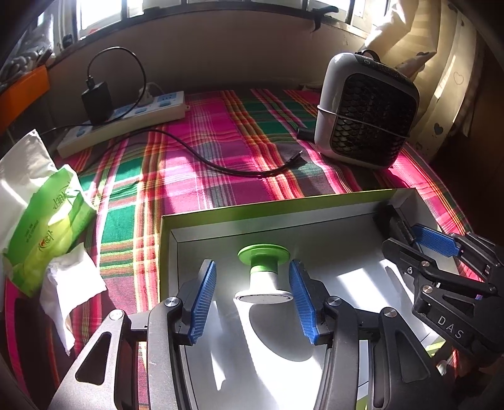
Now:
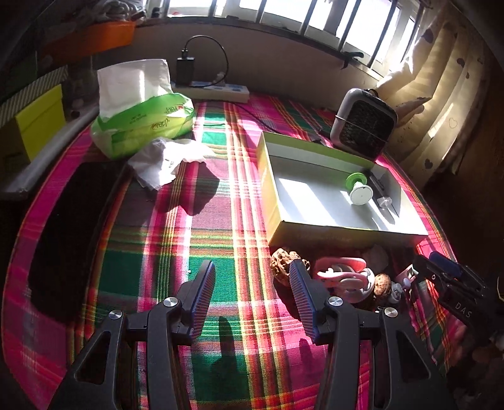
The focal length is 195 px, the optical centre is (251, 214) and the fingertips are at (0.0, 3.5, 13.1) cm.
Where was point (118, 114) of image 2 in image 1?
[12, 240]
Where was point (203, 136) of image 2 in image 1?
[106, 222]
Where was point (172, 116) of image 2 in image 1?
[52, 223]
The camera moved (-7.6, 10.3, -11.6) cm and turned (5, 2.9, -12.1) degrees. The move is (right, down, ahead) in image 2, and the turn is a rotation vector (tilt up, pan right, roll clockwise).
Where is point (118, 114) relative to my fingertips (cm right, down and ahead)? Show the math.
Match in image 1: (12, 240)
Lens distortion: too large to triangulate
Estimated depth ~ 17.3 cm
Right of the camera ~ -16.3 cm
Down from the camera ~ -12.2 cm
From the fingertips = (right, down, depth) - fingertips = (-16.3, -12.2, 17.3) - (0.0, 3.5, 13.1) = (-16.3, -15.7, 4.2) cm
Between the fingers? no
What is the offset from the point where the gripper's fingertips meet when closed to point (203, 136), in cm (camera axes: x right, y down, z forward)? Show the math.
Match in image 1: (106, 222)
Lens distortion: too large to triangulate
Estimated depth ~ 25.6 cm
Right of the camera ~ -6.9 cm
Down from the camera ~ -11.2 cm
From the fingertips = (right, down, depth) - fingertips = (-6.9, -11.2, 25.6) - (0.0, 3.5, 13.1) = (-6.9, -14.7, 12.5) cm
Between the fingers? no
